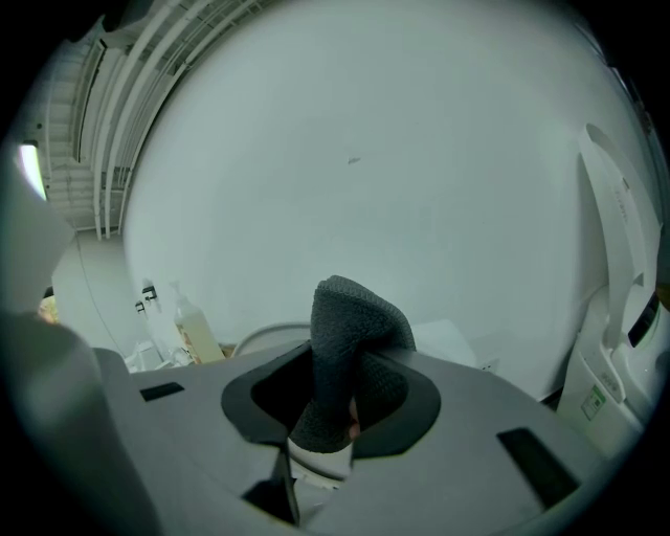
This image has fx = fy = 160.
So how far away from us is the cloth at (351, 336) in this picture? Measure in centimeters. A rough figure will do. 9 centimeters
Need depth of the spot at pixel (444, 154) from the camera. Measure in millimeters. 242 millimeters
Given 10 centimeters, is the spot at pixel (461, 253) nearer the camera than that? no
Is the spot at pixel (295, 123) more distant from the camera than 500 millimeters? no
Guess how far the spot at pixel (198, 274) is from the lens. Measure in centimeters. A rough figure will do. 52 centimeters
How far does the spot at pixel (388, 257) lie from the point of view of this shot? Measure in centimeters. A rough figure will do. 31 centimeters
